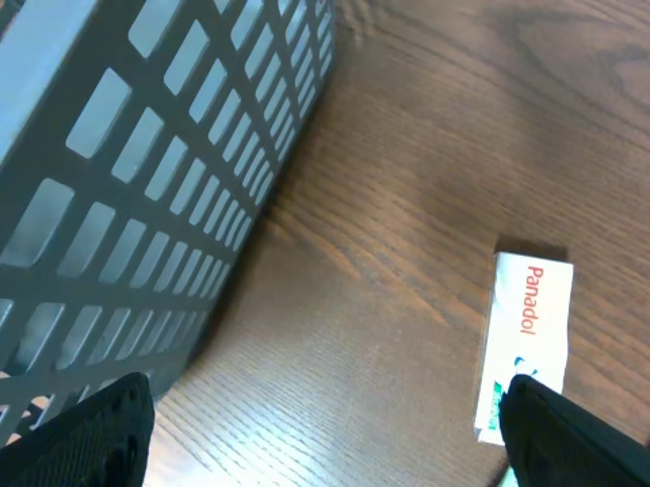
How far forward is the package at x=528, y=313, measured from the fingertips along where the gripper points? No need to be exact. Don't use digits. one hundred seventy-seven millimetres
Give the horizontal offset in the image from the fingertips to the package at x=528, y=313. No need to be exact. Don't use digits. right one hundred forty millimetres
